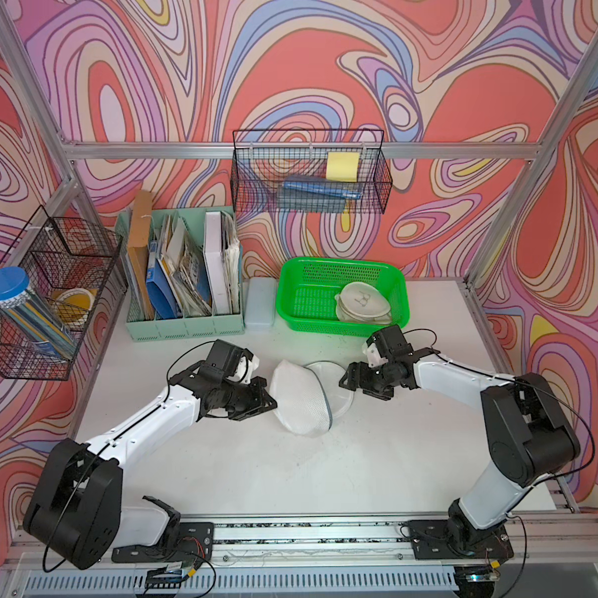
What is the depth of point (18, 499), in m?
0.778
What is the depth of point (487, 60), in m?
0.790
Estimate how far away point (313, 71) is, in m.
0.810
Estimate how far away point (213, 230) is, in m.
0.981
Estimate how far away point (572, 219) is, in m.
0.833
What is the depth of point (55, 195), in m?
0.892
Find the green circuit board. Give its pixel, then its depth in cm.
(170, 576), 72.8 cm
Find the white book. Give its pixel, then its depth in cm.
(220, 246), 94.0 cm
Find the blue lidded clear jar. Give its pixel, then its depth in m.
(9, 288), 0.578 m
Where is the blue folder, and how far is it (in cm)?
(164, 302), 97.3 cm
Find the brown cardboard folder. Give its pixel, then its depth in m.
(139, 212), 0.908 m
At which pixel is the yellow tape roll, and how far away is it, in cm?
(74, 306), 71.4 cm
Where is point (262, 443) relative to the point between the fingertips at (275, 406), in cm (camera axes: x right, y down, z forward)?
-3.2, 10.4, 5.5
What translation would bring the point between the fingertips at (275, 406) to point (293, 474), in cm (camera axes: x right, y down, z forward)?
4.1, 15.7, 0.7
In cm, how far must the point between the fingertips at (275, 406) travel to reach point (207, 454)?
20.5
